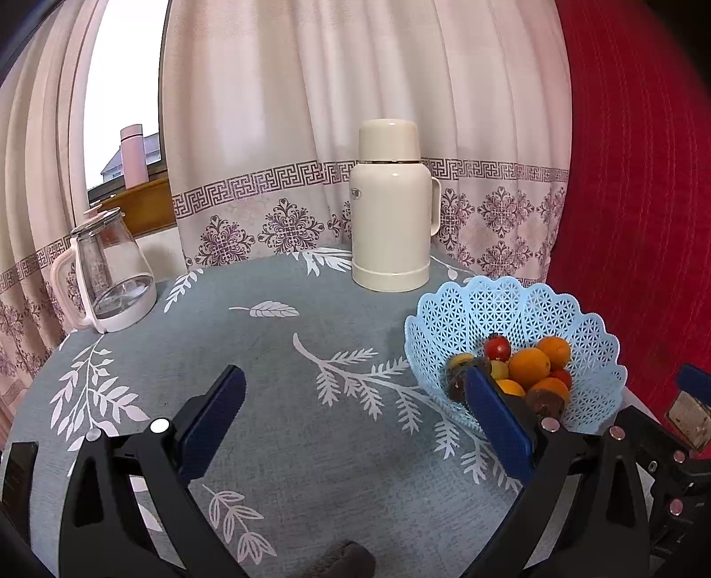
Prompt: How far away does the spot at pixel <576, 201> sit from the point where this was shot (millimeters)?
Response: Roughly 746 mm.

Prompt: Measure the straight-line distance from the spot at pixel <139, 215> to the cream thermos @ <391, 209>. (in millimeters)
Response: Roughly 571 mm.

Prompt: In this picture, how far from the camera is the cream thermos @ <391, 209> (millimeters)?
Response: Roughly 351 mm.

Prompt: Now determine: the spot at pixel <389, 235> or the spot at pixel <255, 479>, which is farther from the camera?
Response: The spot at pixel <389, 235>.

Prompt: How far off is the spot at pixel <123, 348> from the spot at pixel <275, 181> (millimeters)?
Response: Roughly 428 mm.

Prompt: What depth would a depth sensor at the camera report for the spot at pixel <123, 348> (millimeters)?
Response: Roughly 287 mm.

